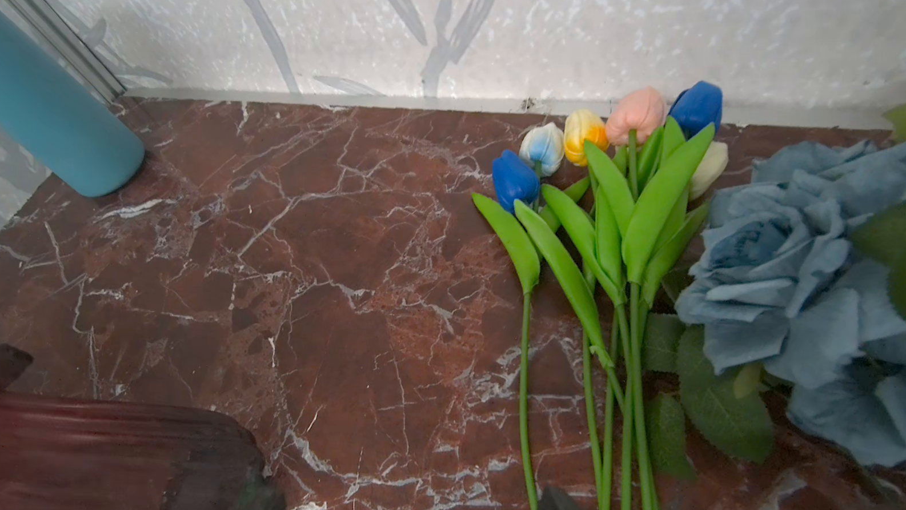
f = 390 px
[request] Grasp planning: width of the blue tulip @ column 514, row 176? A rough figure will do.
[reply] 4 centimeters.
